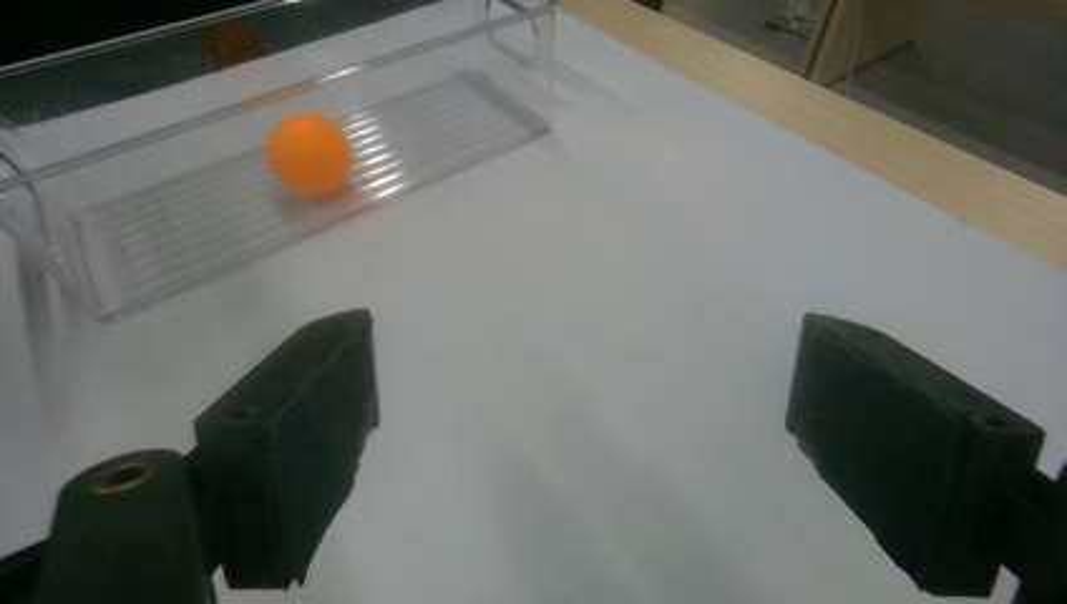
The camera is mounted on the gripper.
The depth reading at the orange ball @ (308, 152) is 24.7 centimetres.
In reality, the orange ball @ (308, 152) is 3.6 centimetres wide.
